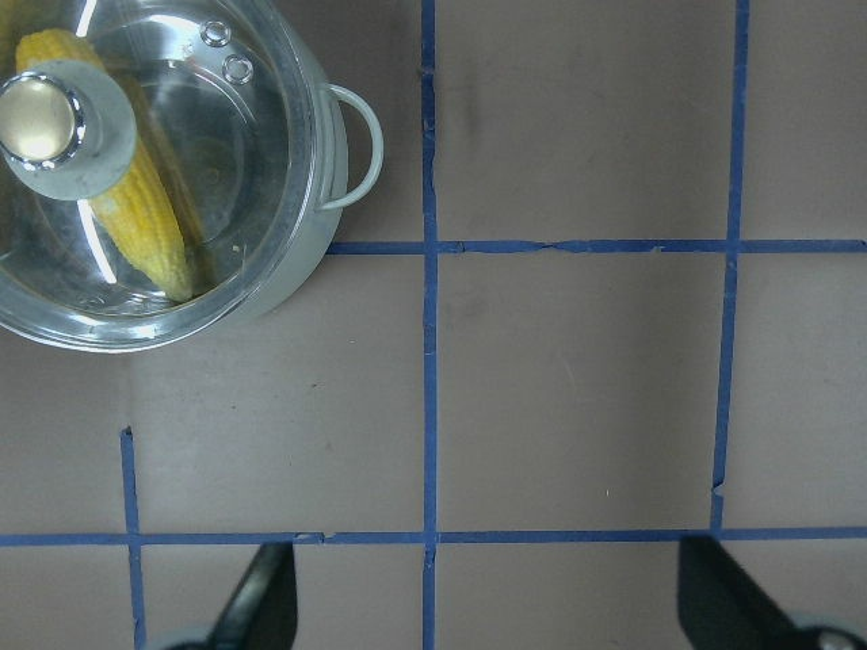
How far vertically does the lid sit from the gripper's forward line, in the gripper's own frame? Answer in cm. Answer in a sentence.
The gripper's vertical error to the lid, expressed in its own frame, is 14.7 cm up.
Robot self-check: advance 40 cm in gripper direction; still short of the corn at <137, 215>? Yes or no?
No
gripper to the corn at <137, 215>: go left or go right? Answer in a sentence.
Horizontally, the corn at <137, 215> is offset from the gripper to the left.
